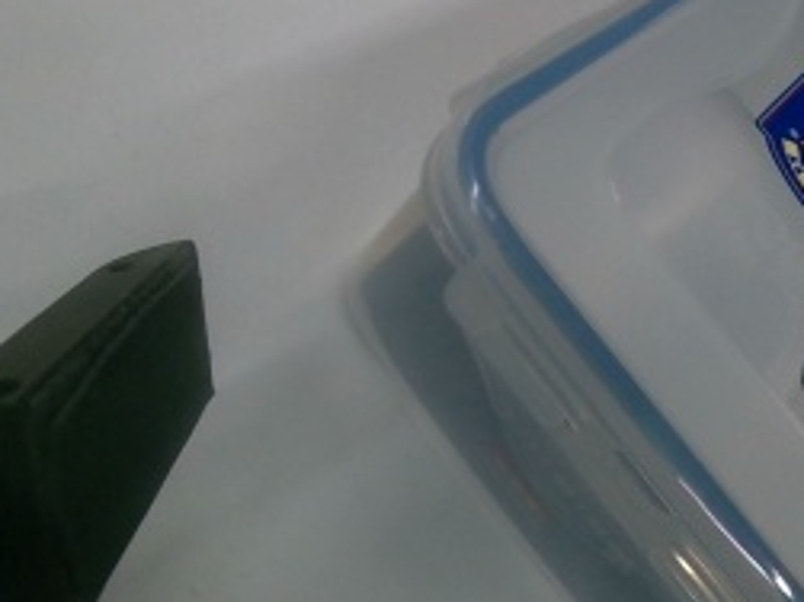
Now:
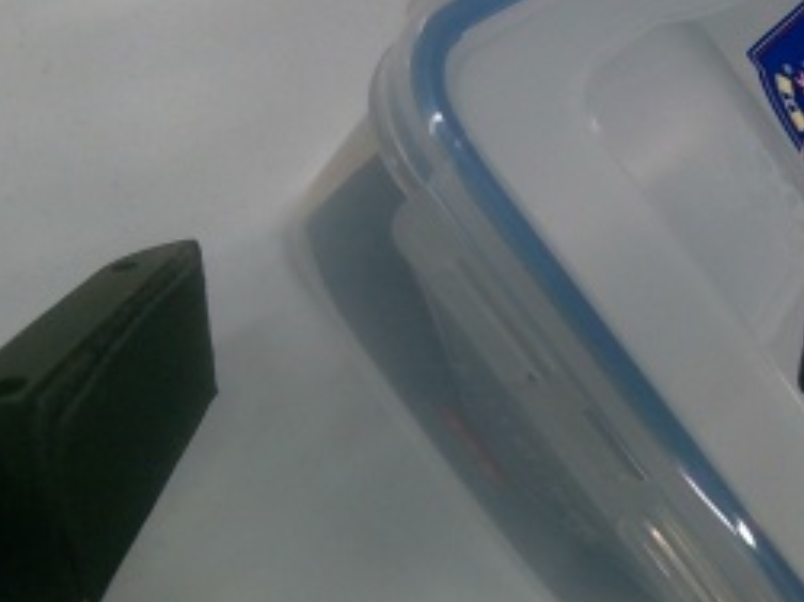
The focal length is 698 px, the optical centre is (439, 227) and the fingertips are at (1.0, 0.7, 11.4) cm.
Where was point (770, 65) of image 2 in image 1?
[776, 131]
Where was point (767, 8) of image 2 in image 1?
[774, 76]
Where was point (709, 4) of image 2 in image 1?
[721, 78]
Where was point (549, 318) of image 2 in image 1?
[583, 369]
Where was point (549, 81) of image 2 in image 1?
[578, 160]
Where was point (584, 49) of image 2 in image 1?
[608, 128]
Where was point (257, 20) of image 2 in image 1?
[314, 97]
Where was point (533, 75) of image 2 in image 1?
[564, 155]
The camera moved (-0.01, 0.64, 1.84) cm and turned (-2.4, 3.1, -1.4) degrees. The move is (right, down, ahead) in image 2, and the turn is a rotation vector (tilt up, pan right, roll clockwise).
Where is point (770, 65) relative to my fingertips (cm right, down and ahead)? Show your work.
Same point in image 1: (776, 131)
Lens distortion: small
Corrected for the turn = (776, 131) rotated by (2.4, -3.1, 1.4) degrees = (735, 111)
Parallax in y = 111 - 65 = 46 px
Pixels from centre = 111 - 227 = -116 px
Depth = (focal length · move down - pixels from centre · move ahead) / parallax = (698 · 0.64 - (-116) · 1.84) / 46 = (446.72 - (-213.44)) / 46 = 660.16 / 46 = 14.4 cm
Right of the camera = (x - centre x) · depth / focal length = (770 - 439) · 14.4 / 698 = 6.8 cm
Down from the camera = (y - centre y) · depth / focal length = (65 - 227) · 14.4 / 698 = -3.3 cm
Offset = (right, down, depth) - fingertips = (6.8, -3.3, 14.4) - (1.0, 0.7, 11.4) = (5.8, -4.0, 3.0) cm
Between the fingers? no
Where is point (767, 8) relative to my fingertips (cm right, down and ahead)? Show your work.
Same point in image 1: (774, 76)
Lens distortion: small
Corrected for the turn = (774, 76) rotated by (2.4, -3.1, 1.4) degrees = (735, 57)
Parallax in y = 57 - 8 = 49 px
Pixels from centre = 57 - 227 = -170 px
Depth = (focal length · move down - pixels from centre · move ahead) / parallax = (698 · 0.64 - (-170) · 1.84) / 49 = (446.72 - (-312.8)) / 49 = 759.52 / 49 = 15.5 cm
Right of the camera = (x - centre x) · depth / focal length = (767 - 439) · 15.5 / 698 = 7.3 cm
Down from the camera = (y - centre y) · depth / focal length = (8 - 227) · 15.5 / 698 = -4.9 cm
Offset = (right, down, depth) - fingertips = (7.3, -4.9, 15.5) - (1.0, 0.7, 11.4) = (6.3, -5.6, 4.1) cm
Between the fingers? no
